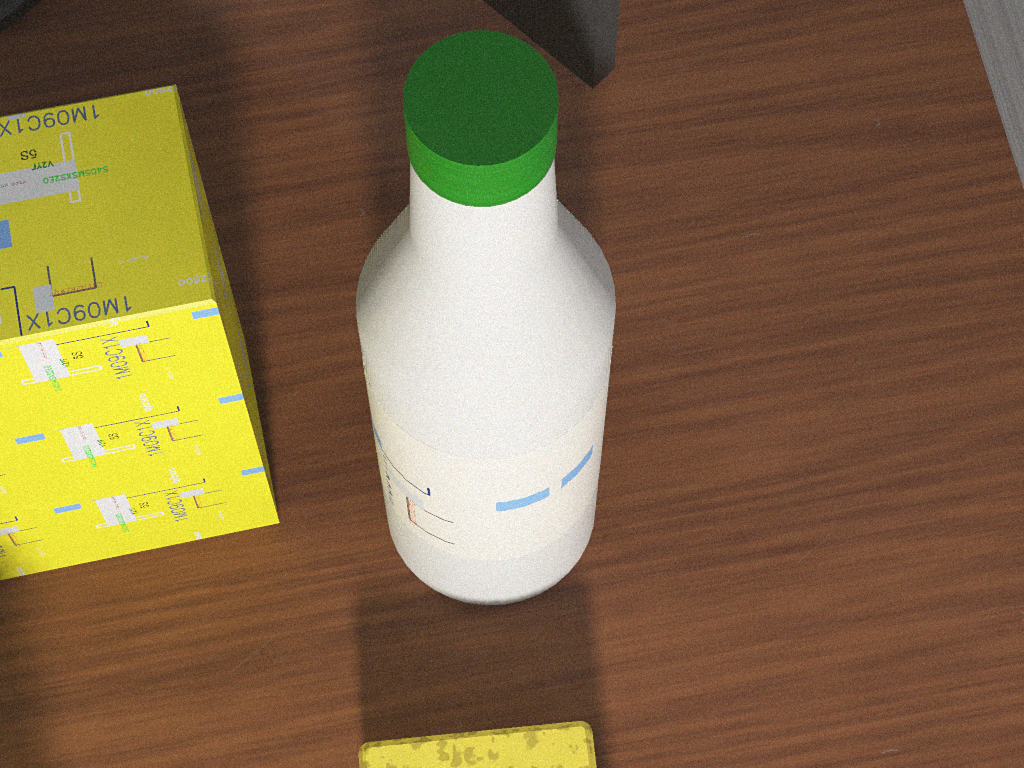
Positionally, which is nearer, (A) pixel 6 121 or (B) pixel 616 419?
(A) pixel 6 121

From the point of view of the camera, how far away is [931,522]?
2.109 ft

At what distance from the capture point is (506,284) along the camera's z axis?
47.4cm

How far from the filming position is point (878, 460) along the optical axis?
65.0 cm

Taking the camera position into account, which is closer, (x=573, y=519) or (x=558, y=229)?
(x=558, y=229)

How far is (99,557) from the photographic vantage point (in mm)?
636

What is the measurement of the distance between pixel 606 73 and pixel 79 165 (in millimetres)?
135

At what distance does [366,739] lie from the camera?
0.618 m

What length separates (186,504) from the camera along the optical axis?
613mm

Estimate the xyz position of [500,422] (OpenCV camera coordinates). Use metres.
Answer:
(-0.003, 0.009, 0.507)

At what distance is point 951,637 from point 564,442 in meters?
0.157

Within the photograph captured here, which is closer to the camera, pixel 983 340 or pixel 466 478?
pixel 466 478

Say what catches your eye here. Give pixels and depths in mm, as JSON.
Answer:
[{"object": "bottle", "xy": [486, 333], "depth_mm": 485}]

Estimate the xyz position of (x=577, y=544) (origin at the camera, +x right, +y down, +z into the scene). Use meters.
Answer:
(0.018, 0.045, 0.623)

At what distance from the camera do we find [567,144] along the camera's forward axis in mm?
691

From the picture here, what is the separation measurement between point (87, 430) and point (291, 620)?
104mm

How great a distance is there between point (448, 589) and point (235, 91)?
0.583 ft

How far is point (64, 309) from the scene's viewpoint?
504 millimetres
